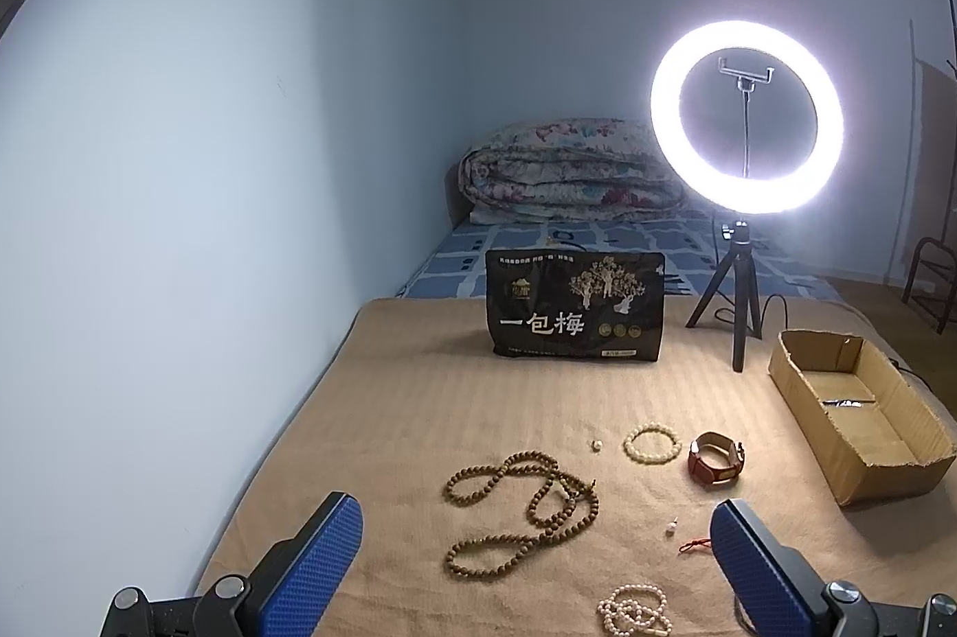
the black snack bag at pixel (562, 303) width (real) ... 14.3 centimetres.
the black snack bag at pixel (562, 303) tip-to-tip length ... 23.6 centimetres.
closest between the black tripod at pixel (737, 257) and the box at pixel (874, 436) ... The box.
